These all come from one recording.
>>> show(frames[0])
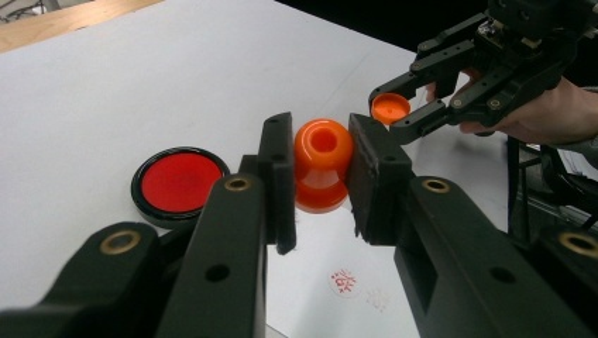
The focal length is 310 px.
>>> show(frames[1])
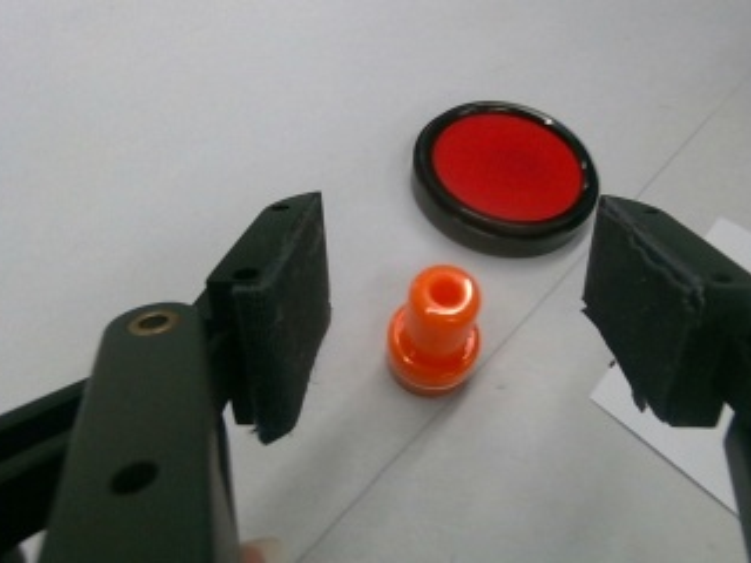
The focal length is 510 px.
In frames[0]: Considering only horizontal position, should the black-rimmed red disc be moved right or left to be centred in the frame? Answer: right
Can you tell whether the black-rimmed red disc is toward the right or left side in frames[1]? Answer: right
